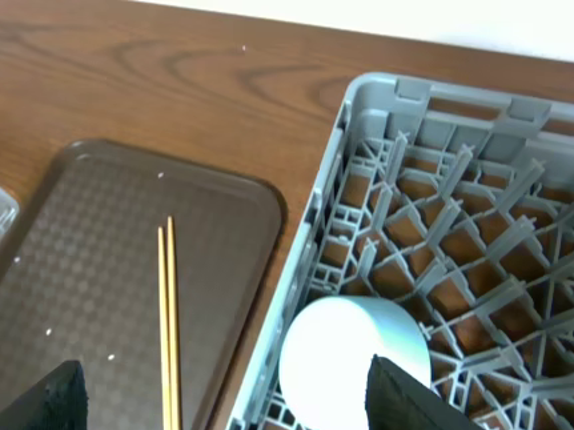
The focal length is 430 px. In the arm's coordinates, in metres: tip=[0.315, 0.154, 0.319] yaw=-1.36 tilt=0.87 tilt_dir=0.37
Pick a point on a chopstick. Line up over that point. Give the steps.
Chopstick: pixel (168, 288)
Spot straight below the gripper: (299, 425)
Error right in the image: about -0.129 m
Error up in the image: about 0.133 m
Image right, in the arm's axes = (cos(yaw), sin(yaw)) = (cos(-1.36), sin(-1.36)) = (0.209, -0.978)
Image up, in the arm's axes = (-sin(yaw), cos(yaw)) = (0.978, 0.209)
Move = error right * image right + error up * image up = -0.129 * (0.209, -0.978) + 0.133 * (0.978, 0.209) = (0.103, 0.154) m
Goal = tip + move = (0.315, 0.154) + (0.103, 0.154) = (0.418, 0.308) m
Length of the move = sqrt(0.103^2 + 0.154^2) = 0.185 m
Lined up before the move (within 0.02 m)? 0.185 >= 0.02, so no
